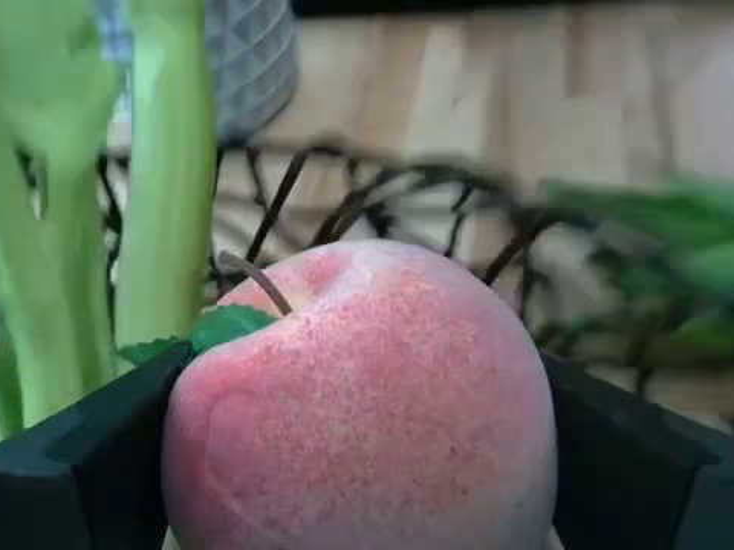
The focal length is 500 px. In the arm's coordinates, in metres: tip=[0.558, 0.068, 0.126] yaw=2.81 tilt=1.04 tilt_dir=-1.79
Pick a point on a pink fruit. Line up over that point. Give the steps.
Pink fruit: pixel (357, 404)
Going straight down, the gripper lands at: (352, 366)
Offset right in the picture ≈ 0.003 m
Offset up in the picture ≈ -0.022 m
Picture right, in the arm's axes = (cos(yaw), sin(yaw)) = (cos(2.81), sin(2.81)) = (-0.946, 0.326)
Picture up, in the arm's axes = (-sin(yaw), cos(yaw)) = (-0.326, -0.946)
Move = offset right × picture right + offset up × picture up = 0.003 × (-0.946, 0.326) + (-0.022) × (-0.326, -0.946) = (0.004, 0.022) m
Target = tip + move = (0.558, 0.068) + (0.004, 0.022) = (0.562, 0.090) m
Length of the move = √(0.004² + 0.022²) = 0.022 m
Lined up already (within 0.02 m)? 0.022 ≥ 0.02, so no
